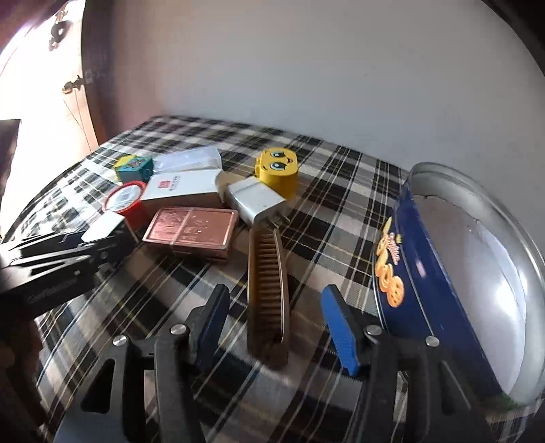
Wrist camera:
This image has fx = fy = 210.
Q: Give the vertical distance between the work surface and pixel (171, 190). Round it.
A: around 0.03m
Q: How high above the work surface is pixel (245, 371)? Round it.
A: around 0.00m
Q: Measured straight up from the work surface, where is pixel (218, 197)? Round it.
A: around 0.02m
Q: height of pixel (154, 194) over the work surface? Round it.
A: around 0.03m
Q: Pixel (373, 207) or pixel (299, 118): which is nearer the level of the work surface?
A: pixel (373, 207)
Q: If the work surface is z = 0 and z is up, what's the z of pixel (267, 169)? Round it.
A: around 0.03m
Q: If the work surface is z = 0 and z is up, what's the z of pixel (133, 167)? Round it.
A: around 0.03m
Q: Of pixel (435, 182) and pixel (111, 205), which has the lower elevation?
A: pixel (111, 205)
